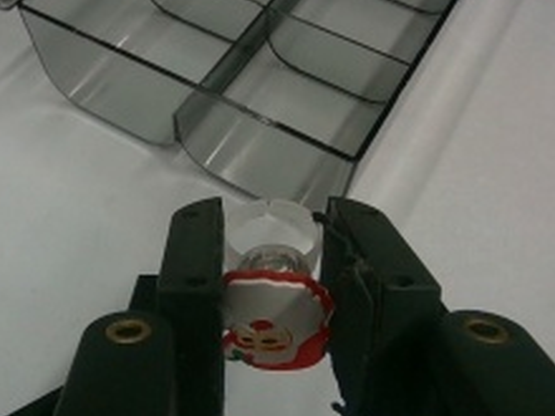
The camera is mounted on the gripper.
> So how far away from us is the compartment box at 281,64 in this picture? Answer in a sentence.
The compartment box at 281,64 sits 0.223 m from the camera.
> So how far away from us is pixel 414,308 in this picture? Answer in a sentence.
Pixel 414,308 sits 0.076 m from the camera.
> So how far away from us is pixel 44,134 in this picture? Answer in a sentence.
Pixel 44,134 sits 0.199 m from the camera.
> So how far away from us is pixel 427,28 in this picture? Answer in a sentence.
Pixel 427,28 sits 0.242 m from the camera.
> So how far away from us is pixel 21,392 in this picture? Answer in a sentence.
Pixel 21,392 sits 0.153 m from the camera.
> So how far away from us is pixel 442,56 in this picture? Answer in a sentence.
Pixel 442,56 sits 0.235 m from the camera.
